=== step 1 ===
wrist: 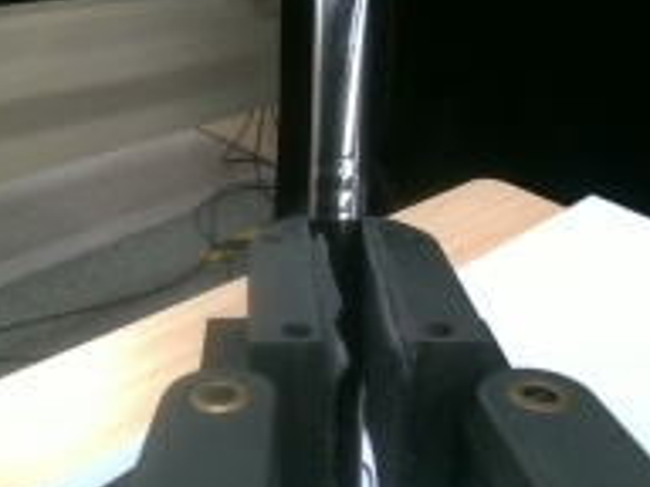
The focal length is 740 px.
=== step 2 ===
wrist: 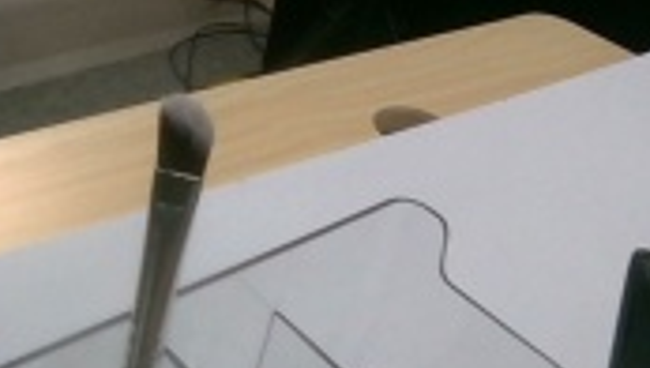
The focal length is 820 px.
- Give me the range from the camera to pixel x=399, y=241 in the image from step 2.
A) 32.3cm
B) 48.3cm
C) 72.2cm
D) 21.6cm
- D)
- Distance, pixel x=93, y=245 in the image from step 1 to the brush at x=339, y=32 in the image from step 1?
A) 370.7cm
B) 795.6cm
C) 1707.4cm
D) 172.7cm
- D)
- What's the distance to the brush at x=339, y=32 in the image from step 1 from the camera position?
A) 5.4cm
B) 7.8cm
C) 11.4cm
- C)
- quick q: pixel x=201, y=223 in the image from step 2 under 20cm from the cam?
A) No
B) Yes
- A)
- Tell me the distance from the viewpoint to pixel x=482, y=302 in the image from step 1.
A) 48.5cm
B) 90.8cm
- A)
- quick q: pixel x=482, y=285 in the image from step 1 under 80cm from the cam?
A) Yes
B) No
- A)
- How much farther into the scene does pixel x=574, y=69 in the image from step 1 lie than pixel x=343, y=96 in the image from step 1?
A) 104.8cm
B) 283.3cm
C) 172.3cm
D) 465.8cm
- A)
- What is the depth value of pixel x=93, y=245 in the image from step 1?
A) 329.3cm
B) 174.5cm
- B)
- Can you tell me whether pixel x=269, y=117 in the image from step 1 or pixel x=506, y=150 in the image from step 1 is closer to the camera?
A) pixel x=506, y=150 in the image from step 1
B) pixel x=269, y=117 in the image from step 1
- A)
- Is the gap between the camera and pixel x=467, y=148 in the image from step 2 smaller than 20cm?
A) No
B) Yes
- A)
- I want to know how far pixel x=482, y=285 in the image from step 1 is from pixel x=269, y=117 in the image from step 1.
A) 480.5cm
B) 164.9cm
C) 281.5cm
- B)
